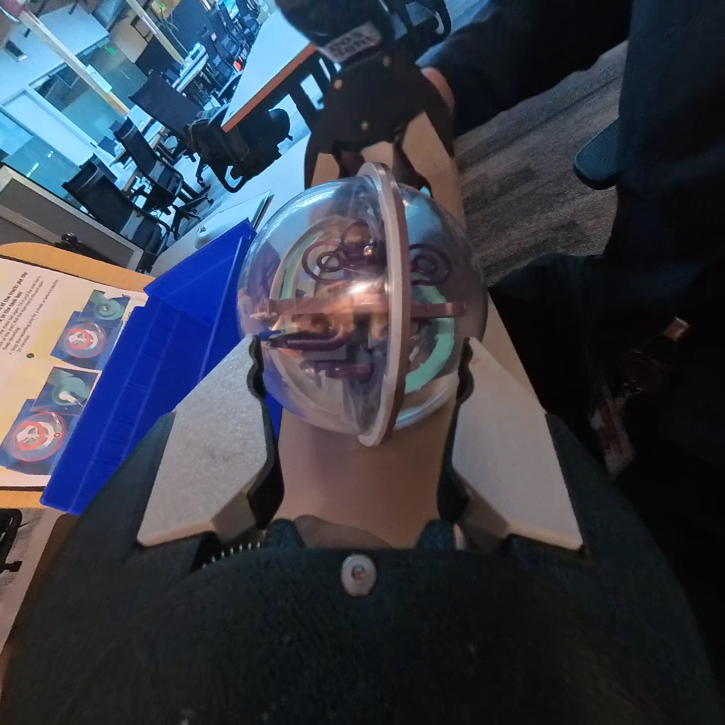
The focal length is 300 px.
pixel [724, 99] or pixel [543, 314] farther away: pixel [543, 314]
pixel [56, 39] range from camera: 4.805 metres
dist pixel [641, 65] to pixel [56, 39]: 8.412 metres
spatial distance pixel [439, 98] to pixel [656, 700]: 0.286 metres
dist pixel [724, 99] to pixel [543, 314]: 0.273 metres
